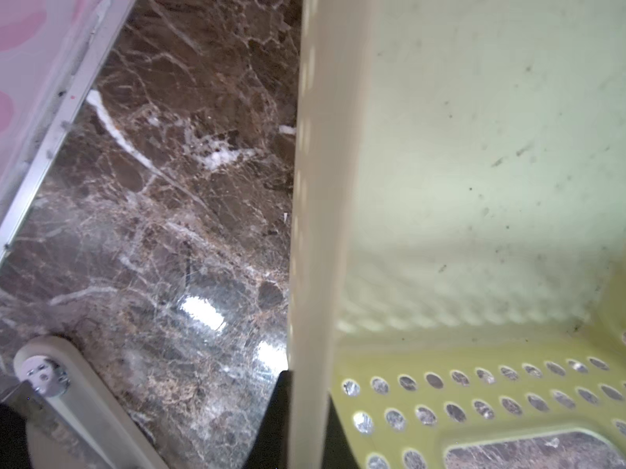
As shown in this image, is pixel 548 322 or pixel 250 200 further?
pixel 548 322

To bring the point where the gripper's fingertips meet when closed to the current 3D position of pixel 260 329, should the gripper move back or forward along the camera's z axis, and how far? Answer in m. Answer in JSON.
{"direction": "forward", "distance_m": 0.067}

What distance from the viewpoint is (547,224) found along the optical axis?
153 millimetres

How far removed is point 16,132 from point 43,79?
2.9cm

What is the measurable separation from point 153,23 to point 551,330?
0.911ft

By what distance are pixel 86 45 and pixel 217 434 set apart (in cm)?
22.8

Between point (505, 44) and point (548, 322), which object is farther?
point (548, 322)

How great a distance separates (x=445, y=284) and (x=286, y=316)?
96 millimetres

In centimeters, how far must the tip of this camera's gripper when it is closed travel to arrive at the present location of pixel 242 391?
10.1

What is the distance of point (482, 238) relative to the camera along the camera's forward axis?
15.2 centimetres

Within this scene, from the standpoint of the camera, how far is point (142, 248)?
0.145m

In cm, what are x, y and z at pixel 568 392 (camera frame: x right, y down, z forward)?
(13.7, 8.0, 14.7)

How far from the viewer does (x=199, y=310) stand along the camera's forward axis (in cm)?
15.7

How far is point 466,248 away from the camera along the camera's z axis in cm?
15.3

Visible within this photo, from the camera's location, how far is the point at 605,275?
16.5 centimetres

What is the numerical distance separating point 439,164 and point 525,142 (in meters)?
0.045

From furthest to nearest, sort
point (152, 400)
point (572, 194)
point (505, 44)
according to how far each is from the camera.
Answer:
point (152, 400) → point (572, 194) → point (505, 44)

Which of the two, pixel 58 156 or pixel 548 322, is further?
pixel 548 322

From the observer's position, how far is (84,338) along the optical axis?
15.6 cm

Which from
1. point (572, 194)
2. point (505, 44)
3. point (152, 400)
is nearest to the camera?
point (505, 44)

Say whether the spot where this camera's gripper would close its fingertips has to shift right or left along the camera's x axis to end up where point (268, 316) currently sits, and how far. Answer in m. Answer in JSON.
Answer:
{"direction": "left", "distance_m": 0.024}

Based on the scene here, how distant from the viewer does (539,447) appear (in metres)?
0.204

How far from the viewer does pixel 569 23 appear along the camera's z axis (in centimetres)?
11.9

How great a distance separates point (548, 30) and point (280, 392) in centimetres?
17.6

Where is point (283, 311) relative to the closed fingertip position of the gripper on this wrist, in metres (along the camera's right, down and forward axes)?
(-0.014, -0.006, 0.065)

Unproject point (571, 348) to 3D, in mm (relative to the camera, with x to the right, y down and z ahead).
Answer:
(161, 67, 171)

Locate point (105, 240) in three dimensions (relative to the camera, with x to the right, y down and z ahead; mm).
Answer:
(-116, 3, 142)
